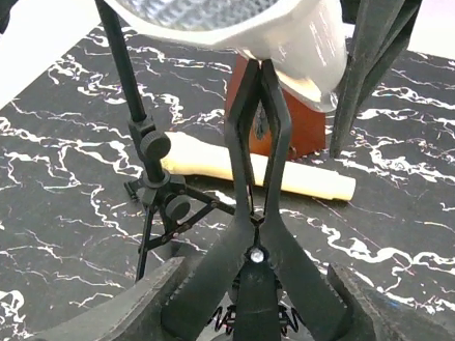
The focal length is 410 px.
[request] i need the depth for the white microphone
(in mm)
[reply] about 76 millimetres
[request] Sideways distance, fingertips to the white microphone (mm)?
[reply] 5 millimetres right
